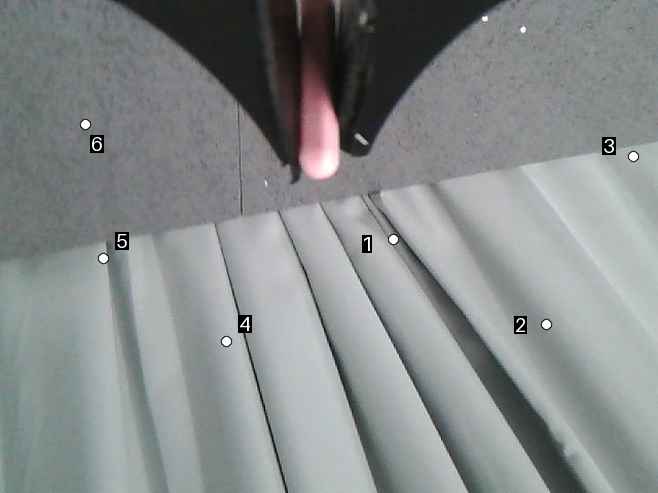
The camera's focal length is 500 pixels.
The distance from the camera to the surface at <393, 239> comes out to 55.3 cm.
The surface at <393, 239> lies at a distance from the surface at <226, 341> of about 20.9 cm.
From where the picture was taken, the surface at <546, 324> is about 52.5 cm away.
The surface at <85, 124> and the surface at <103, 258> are 16.2 cm apart.
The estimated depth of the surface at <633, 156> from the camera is 67.4 cm.
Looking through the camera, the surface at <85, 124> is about 38.6 cm away.
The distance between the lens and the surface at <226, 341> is 46.8 cm.
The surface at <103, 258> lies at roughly 50.5 cm from the camera.
